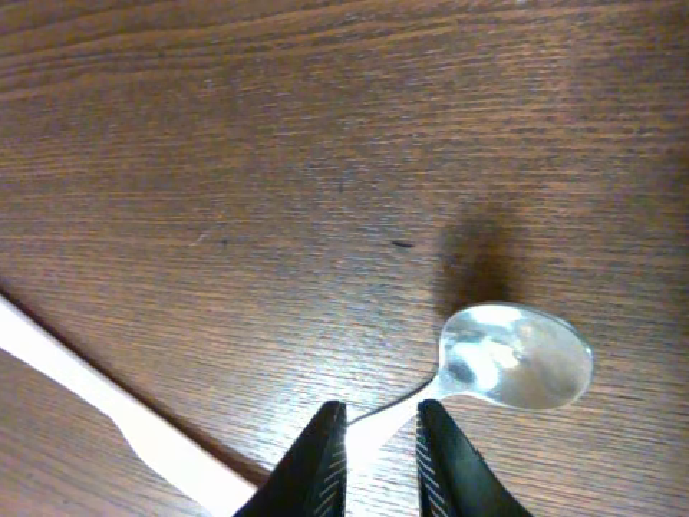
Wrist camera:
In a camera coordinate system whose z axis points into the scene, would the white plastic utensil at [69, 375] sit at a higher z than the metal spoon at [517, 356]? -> yes
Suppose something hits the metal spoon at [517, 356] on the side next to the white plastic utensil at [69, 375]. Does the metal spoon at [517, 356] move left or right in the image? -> right
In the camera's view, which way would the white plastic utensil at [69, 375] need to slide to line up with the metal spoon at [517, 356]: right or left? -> right
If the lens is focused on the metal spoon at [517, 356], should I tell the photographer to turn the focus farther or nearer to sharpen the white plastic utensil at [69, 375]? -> farther
